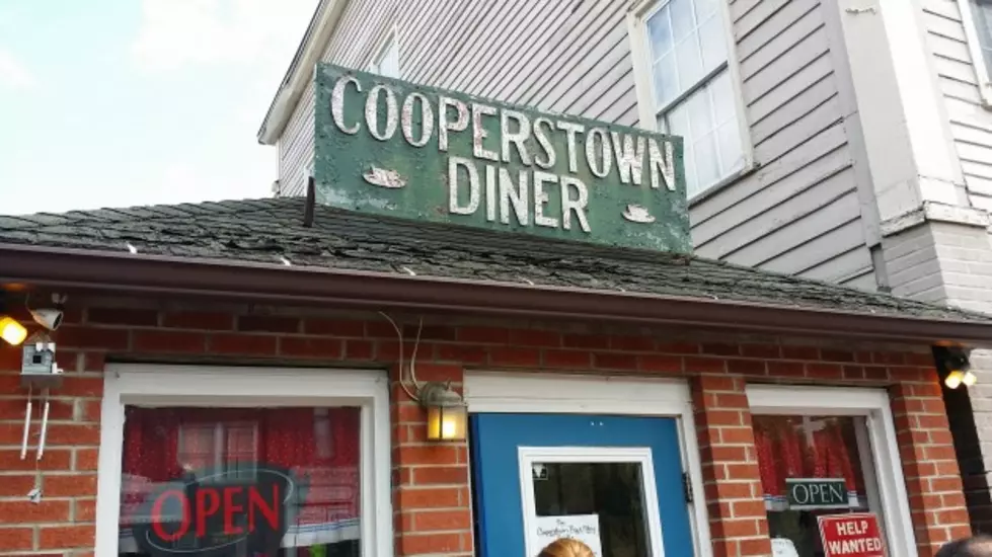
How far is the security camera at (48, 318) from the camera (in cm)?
282.4
